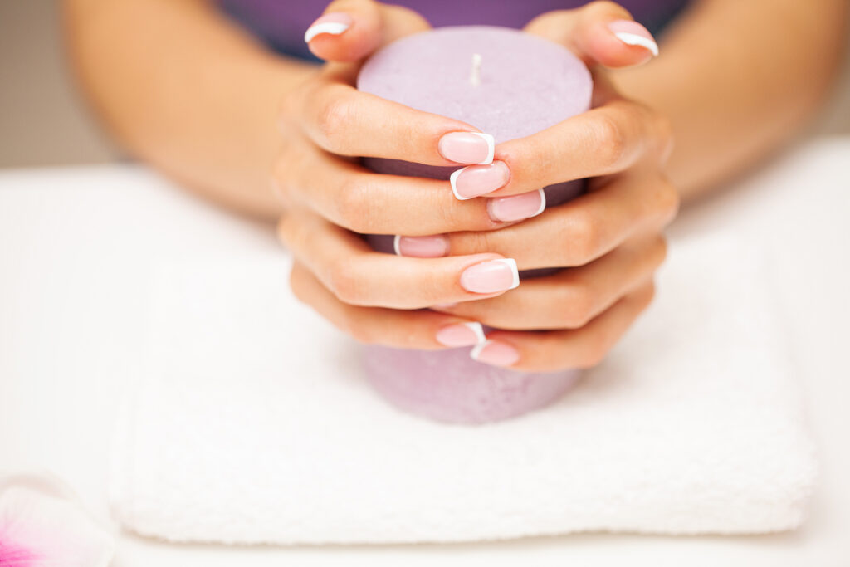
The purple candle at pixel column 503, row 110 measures 67 mm across.
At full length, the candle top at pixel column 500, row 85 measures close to 71 mm.
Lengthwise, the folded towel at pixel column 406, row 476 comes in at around 228 mm.
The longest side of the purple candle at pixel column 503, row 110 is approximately 124 mm.
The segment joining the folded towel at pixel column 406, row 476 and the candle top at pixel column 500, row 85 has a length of 131 mm.
